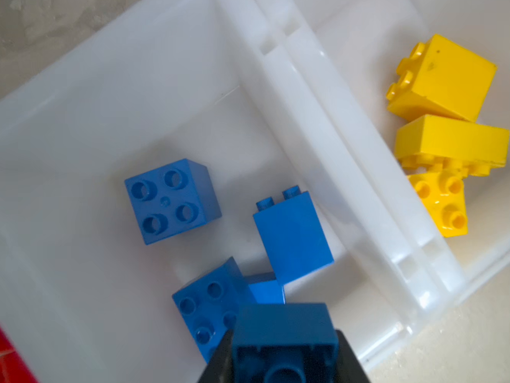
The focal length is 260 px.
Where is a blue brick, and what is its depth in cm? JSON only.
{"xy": [288, 224], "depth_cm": 13.4}
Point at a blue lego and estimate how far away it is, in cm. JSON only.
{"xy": [173, 200], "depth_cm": 12.5}
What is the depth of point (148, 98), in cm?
11.7
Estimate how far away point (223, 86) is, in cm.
15.1
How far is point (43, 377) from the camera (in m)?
0.088
